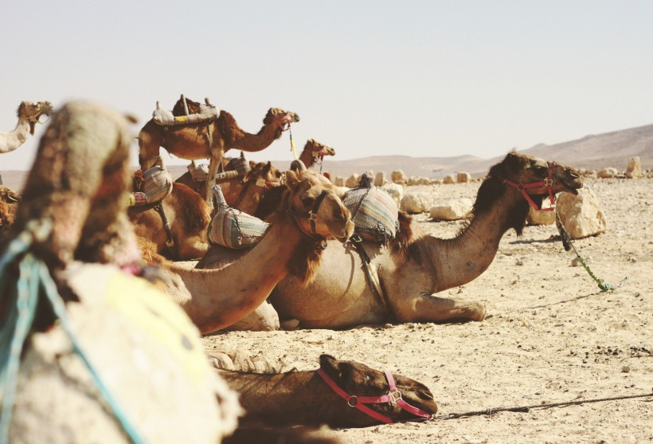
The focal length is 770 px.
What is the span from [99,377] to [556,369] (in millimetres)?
5379

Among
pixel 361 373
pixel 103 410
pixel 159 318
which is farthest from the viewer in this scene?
pixel 361 373

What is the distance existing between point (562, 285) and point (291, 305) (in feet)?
13.4

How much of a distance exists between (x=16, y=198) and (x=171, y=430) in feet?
19.5

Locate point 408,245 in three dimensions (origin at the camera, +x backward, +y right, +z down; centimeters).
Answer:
(-820, 87, 25)

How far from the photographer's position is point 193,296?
4727mm

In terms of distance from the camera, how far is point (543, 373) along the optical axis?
603 centimetres

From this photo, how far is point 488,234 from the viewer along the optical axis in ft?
28.5

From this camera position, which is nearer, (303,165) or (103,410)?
(103,410)

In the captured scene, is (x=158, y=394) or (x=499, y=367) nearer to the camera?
(x=158, y=394)

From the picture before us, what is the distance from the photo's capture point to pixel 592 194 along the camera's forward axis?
45.6 feet

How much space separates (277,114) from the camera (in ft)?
50.2

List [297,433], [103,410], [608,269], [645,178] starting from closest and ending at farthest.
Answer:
[103,410] → [297,433] → [608,269] → [645,178]

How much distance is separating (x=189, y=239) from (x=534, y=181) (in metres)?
4.73

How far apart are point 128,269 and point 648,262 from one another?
10.8 meters

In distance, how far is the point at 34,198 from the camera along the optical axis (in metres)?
1.41

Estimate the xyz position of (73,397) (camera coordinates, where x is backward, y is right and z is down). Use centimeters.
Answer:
(-133, -44, 30)

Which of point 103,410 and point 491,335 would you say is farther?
point 491,335

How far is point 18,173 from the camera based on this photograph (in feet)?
253

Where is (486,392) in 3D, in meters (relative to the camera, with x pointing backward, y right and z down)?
(-5.52, 1.15, 1.23)

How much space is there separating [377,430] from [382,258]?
361 centimetres

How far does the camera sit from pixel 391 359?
6504 mm

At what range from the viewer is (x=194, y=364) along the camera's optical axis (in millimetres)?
1596
